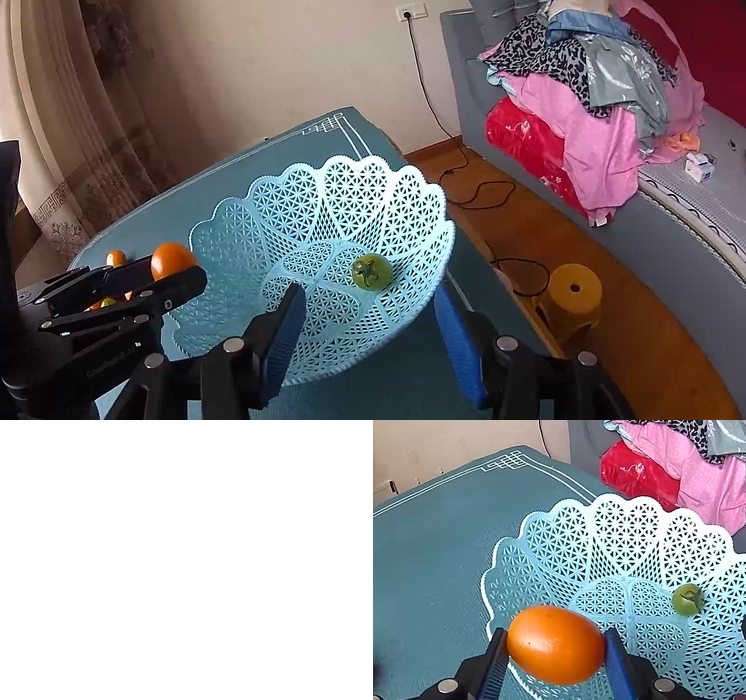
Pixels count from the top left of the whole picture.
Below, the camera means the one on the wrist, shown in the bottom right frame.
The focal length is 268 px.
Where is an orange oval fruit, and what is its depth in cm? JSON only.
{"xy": [555, 644], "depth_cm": 10.2}
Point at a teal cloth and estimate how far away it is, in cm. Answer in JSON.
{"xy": [391, 562], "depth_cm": 29.2}
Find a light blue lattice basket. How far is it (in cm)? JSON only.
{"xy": [731, 658], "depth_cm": 15.0}
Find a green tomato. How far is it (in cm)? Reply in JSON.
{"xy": [688, 599], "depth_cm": 19.5}
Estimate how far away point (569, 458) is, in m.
1.73
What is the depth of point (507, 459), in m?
0.46
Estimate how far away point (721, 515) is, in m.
0.94
